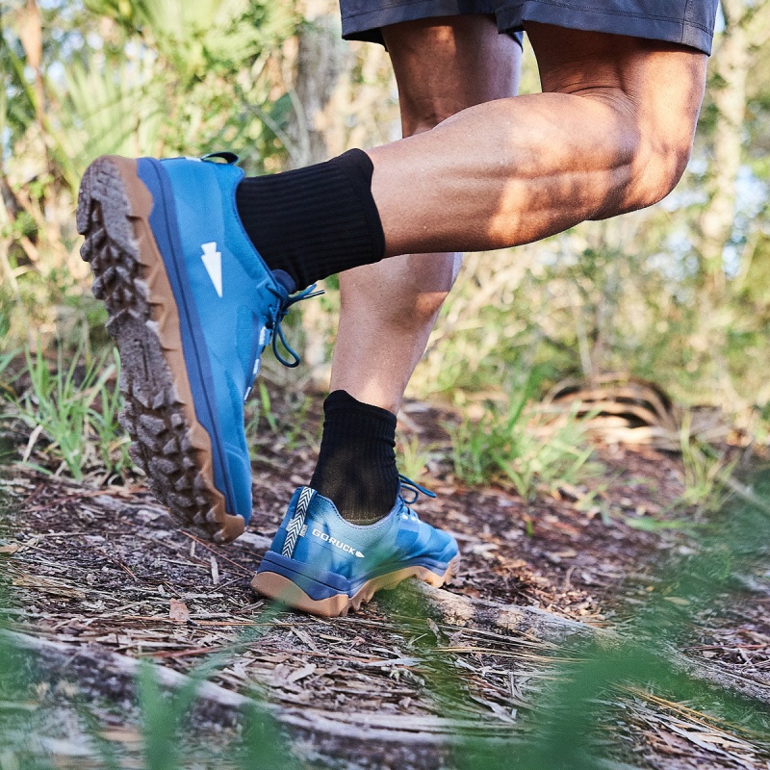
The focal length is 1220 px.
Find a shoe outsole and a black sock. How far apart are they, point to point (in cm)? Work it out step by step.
Shoe outsole: pixel (149, 346), depth ≈ 89.0 cm
Black sock: pixel (314, 218), depth ≈ 92.4 cm
Gap in the image plane ≈ 15.4 cm
Depth gap = 92.4 − 89.0 = 3.4 cm
Straight-line distance = √(gap in the image plane² + depth gap²) = √(15.4² + 3.4²) = 15.8 cm
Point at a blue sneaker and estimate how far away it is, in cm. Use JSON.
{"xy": [184, 323], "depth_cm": 90.1}
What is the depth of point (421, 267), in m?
1.15
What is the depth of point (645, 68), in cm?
99.7
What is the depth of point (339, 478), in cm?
107.4
